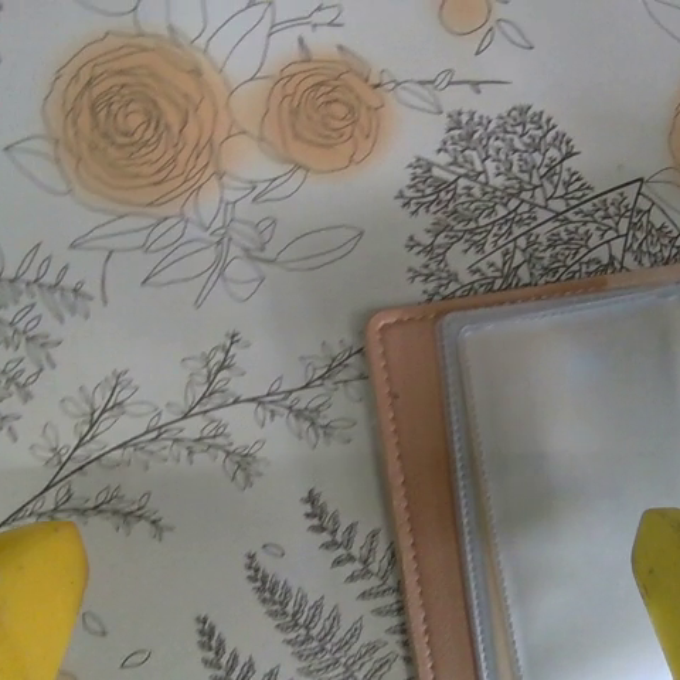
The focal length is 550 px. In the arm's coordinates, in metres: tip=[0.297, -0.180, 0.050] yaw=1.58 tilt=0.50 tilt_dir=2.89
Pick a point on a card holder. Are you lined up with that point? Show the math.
Card holder: pixel (602, 407)
Spot straight below the gripper: (336, 493)
Gap right in the image ≈ 0.062 m
Gap up in the image ≈ 0.018 m
Image right, in the arm's axes = (cos(yaw), sin(yaw)) = (cos(1.58), sin(1.58)) = (-0.009, 1.000)
Image up, in the arm's axes = (-sin(yaw), cos(yaw)) = (-1.000, -0.009)
Move = gap right × image right + gap up × image up = 0.062 × (-0.009, 1.000) + 0.018 × (-1.000, -0.009) = (-0.019, 0.062) m
Goal = tip + move = (0.297, -0.180) + (-0.019, 0.062) = (0.278, -0.118) m
Distance to move = √((-0.019)² + 0.062²) = 0.065 m
Lined up (within 0.02 m)? 0.065 ≥ 0.02, so no
